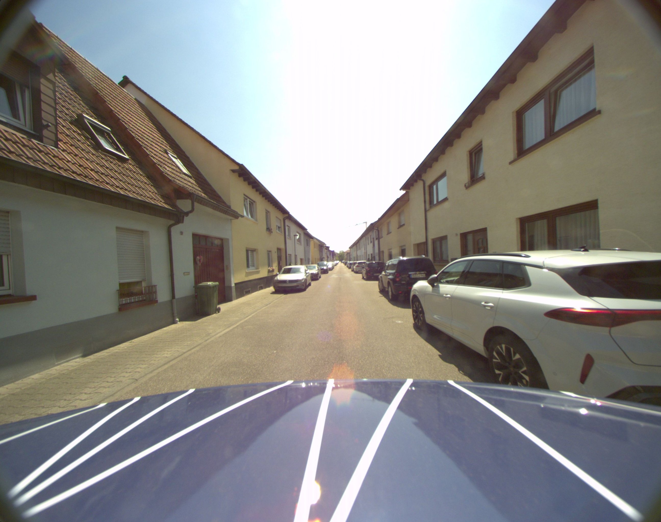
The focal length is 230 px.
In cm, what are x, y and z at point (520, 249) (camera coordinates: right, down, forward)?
(505, -36, 622)

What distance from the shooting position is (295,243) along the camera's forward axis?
24.4 meters

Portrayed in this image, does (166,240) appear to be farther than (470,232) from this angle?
No

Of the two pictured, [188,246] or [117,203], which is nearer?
[117,203]

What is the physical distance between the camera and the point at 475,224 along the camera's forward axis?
8.14 metres

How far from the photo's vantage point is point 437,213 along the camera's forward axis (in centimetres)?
1132

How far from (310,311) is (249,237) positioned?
678cm

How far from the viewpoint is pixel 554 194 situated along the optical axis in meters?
5.11

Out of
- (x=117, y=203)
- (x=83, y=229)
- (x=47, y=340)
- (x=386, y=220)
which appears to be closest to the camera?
(x=47, y=340)

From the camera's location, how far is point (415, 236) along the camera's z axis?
14803mm

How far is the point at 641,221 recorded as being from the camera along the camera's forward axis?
3.66 m

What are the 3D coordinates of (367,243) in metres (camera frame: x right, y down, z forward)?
(6.31, -3.57, 41.24)

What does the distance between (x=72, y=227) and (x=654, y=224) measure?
32.0 ft

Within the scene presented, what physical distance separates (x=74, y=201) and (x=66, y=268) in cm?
122

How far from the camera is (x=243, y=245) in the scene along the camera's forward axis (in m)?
11.9

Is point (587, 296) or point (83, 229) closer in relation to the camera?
point (587, 296)

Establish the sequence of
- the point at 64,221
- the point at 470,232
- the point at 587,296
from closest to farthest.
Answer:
the point at 587,296 < the point at 64,221 < the point at 470,232

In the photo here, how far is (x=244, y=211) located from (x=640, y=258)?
13.8 metres

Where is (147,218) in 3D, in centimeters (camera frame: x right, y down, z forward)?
(-451, -109, 567)

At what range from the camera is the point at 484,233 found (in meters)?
7.81

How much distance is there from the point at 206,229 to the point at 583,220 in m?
10.5

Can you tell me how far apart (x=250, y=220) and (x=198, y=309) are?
696 centimetres

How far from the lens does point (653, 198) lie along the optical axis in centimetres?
356
